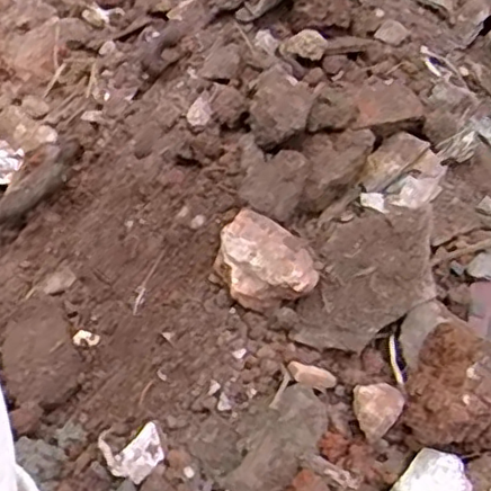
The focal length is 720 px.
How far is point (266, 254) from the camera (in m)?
0.537
